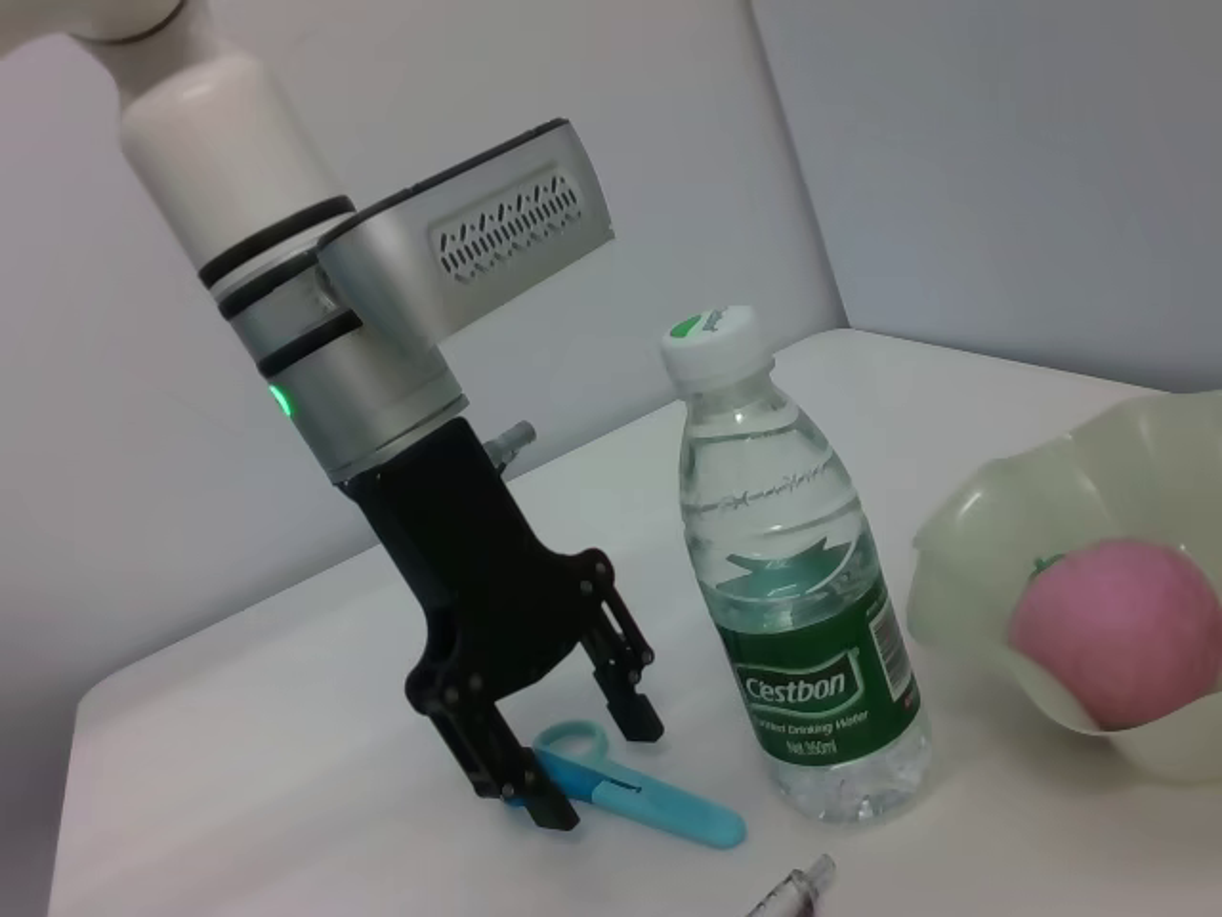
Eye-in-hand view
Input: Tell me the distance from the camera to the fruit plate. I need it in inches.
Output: 18.4 inches
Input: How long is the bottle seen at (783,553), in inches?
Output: 7.1 inches
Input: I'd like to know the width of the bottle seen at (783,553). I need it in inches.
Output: 2.3 inches
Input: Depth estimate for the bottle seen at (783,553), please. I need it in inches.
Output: 14.2 inches
